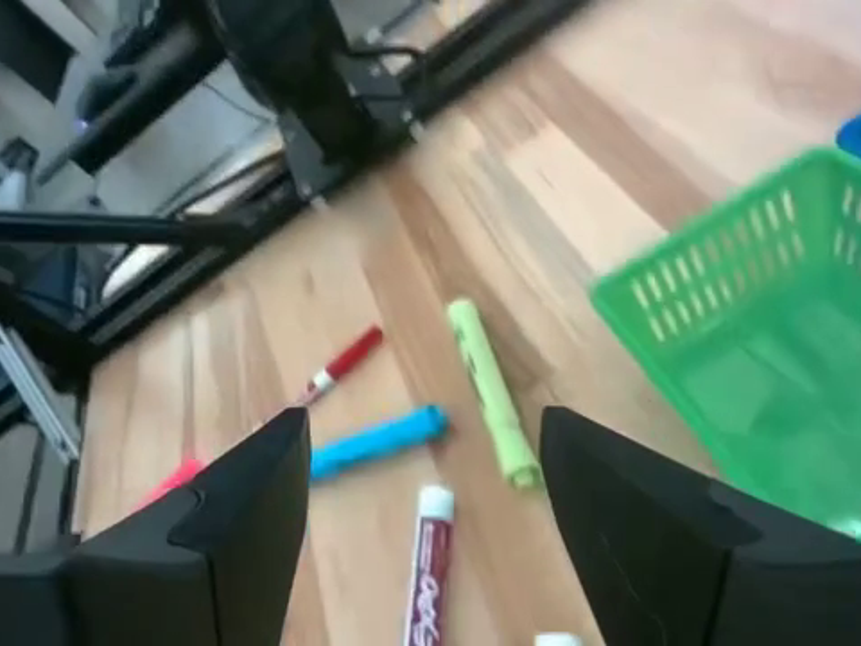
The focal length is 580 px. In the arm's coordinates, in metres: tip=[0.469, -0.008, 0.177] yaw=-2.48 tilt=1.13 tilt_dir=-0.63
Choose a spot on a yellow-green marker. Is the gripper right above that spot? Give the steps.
Yellow-green marker: pixel (490, 413)
Where the gripper would land: (633, 630)
Gap right in the picture ≈ -0.039 m
Gap up in the picture ≈ 0.104 m
Picture right, in the arm's axes = (cos(yaw), sin(yaw)) = (cos(-2.48), sin(-2.48)) = (-0.789, -0.614)
Picture up, in the arm's axes = (-sin(yaw), cos(yaw)) = (0.614, -0.789)
Move = gap right × picture right + gap up × picture up = -0.039 × (-0.789, -0.614) + 0.104 × (0.614, -0.789) = (0.095, -0.058) m
Goal = tip + move = (0.469, -0.008) + (0.095, -0.058) = (0.564, -0.066) m
Distance to move = √(0.095² + (-0.058)²) = 0.111 m
Lined up (within 0.02 m)? 0.111 ≥ 0.02, so no
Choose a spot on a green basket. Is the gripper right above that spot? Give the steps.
Green basket: pixel (781, 340)
Where the gripper would land: (633, 630)
Gap right in the picture ≈ 0.095 m
Gap up in the picture ≈ 0.106 m
Picture right, in the arm's axes = (cos(yaw), sin(yaw)) = (cos(-2.48), sin(-2.48)) = (-0.789, -0.614)
Picture up, in the arm's axes = (-sin(yaw), cos(yaw)) = (0.614, -0.789)
Move = gap right × picture right + gap up × picture up = 0.095 × (-0.789, -0.614) + 0.106 × (0.614, -0.789) = (-0.010, -0.142) m
Goal = tip + move = (0.469, -0.008) + (-0.010, -0.142) = (0.459, -0.150) m
Distance to move = √((-0.010)² + (-0.142)²) = 0.142 m
Lined up (within 0.02 m)? 0.142 ≥ 0.02, so no
